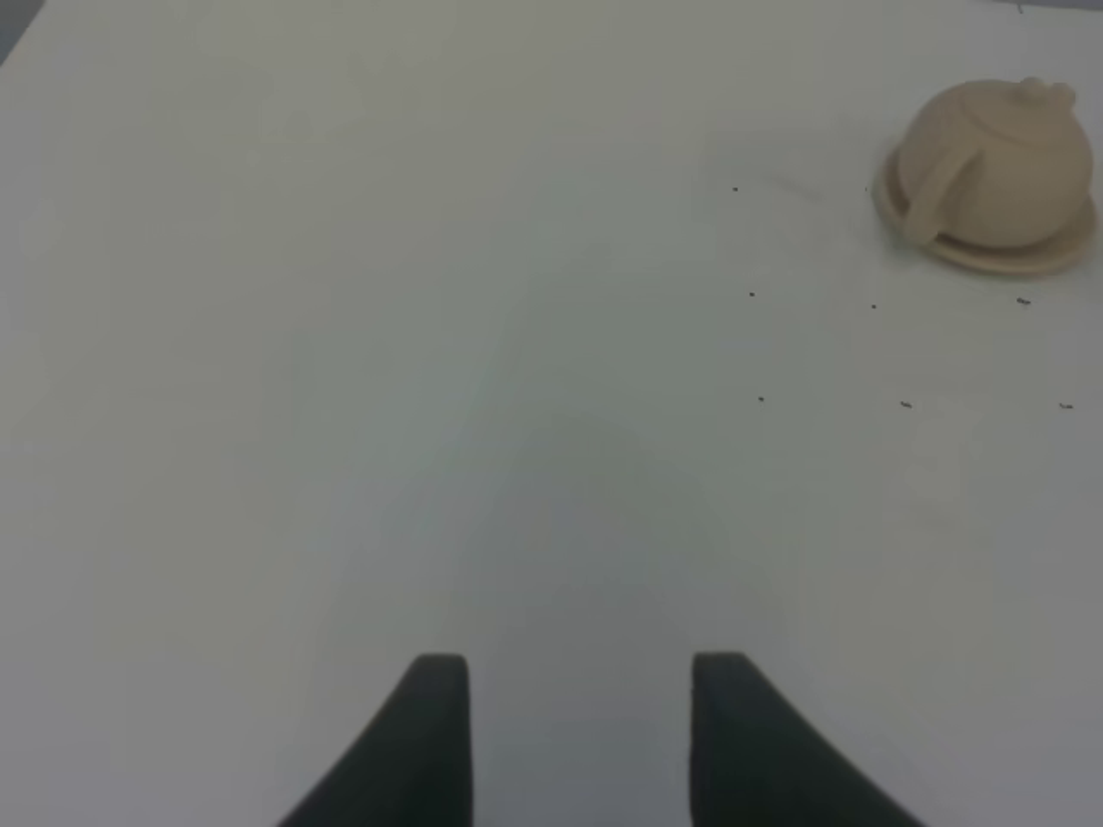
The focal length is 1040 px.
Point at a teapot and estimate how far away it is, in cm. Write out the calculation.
Pixel: (1000, 164)
Edges: (989, 82), (999, 247)
Apparent size = sqrt((999 - 989)^2 + (247 - 82)^2) = 165 px
Real size: about 6.7 cm
Depth = focal length * real size / apparent size = 1040 * 6.7 / 165 = 42.2 cm
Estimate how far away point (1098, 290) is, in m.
0.455
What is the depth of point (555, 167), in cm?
50.5
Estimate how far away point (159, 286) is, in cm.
44.8
